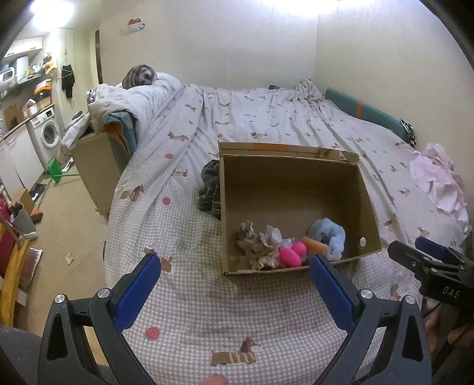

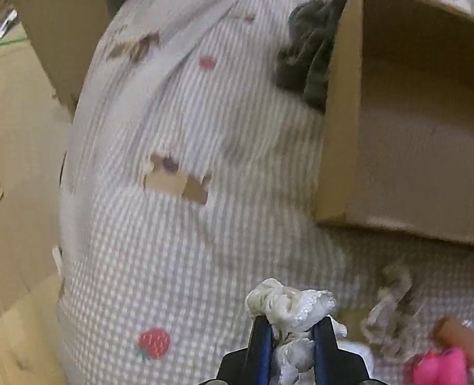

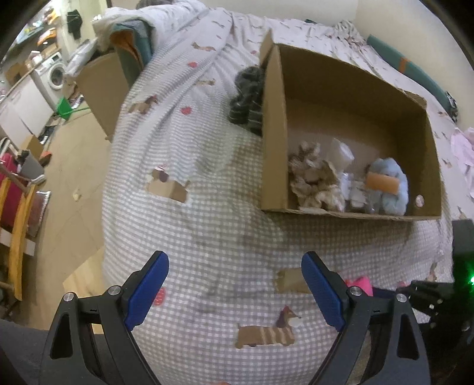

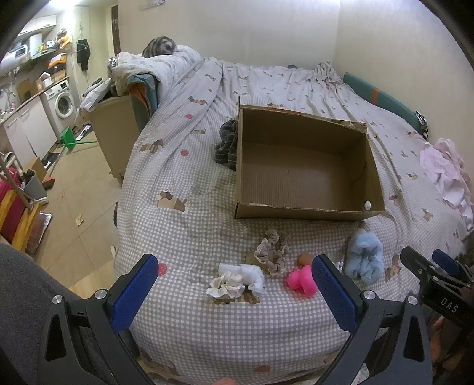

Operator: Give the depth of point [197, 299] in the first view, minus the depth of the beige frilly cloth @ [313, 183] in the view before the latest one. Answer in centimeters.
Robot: 3.9 cm
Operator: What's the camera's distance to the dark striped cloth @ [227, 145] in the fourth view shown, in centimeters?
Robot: 41.0 cm
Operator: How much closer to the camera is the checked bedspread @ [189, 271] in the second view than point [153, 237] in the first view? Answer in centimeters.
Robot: 9.8 cm
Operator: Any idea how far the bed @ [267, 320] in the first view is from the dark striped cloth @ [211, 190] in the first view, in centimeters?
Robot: 28.1 cm
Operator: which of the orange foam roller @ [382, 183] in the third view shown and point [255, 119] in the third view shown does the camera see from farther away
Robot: point [255, 119] in the third view shown
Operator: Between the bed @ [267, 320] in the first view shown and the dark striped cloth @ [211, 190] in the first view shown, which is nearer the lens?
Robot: the bed
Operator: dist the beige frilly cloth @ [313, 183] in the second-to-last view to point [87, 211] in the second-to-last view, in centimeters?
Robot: 105.0 cm
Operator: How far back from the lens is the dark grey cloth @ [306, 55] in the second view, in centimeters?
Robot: 31.3 cm
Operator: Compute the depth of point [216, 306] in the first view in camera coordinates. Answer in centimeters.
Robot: 24.6 cm
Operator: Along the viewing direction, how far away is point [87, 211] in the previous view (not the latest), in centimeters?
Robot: 74.9 cm
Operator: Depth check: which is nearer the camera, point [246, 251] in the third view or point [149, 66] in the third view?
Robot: point [246, 251] in the third view
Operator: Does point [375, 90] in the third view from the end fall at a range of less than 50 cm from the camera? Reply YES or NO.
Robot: YES
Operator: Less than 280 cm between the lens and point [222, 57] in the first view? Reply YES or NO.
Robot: YES
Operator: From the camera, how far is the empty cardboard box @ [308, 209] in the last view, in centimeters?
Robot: 25.2 cm
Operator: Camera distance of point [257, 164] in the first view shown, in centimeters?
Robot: 31.6 cm
